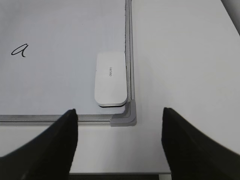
Query: Before I do anything, I need to know how wide the eraser located at 110,78 is.
Result: ~6.5 centimeters
Query: Say the depth of the eraser located at 110,78.
Result: ~37.3 centimeters
